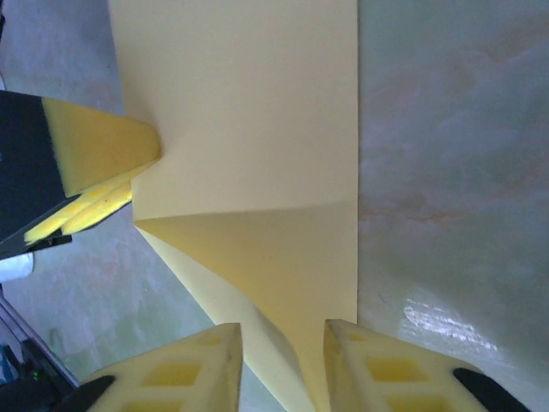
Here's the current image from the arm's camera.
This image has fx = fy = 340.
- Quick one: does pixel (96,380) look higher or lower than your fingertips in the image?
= lower
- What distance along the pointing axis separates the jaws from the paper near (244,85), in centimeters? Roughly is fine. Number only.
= 8
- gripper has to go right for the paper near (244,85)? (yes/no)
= no
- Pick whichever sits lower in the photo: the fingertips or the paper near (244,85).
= the fingertips
